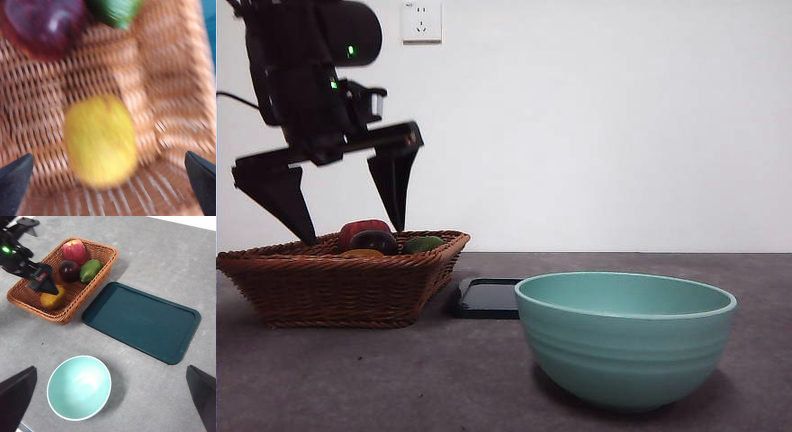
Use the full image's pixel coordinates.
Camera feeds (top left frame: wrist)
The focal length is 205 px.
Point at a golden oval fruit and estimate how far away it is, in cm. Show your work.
Pixel: (100, 140)
Edges: (92, 97), (108, 187)
Apparent size = √((108 - 92)² + (187 - 97)²) = 91 px
Physical size ≈ 7.0 cm
Depth = focal length × physical size / apparent size = 205 × 7.0 / 91 = 15.8 cm
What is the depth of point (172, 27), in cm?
15.5
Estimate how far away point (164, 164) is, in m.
0.19
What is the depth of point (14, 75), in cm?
18.1
